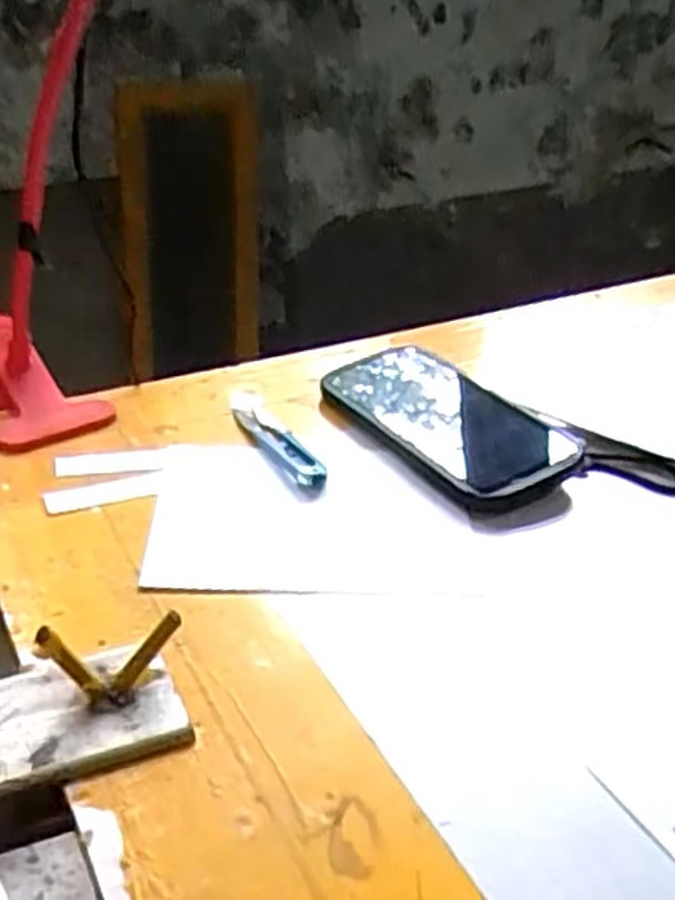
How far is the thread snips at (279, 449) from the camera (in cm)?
53.9
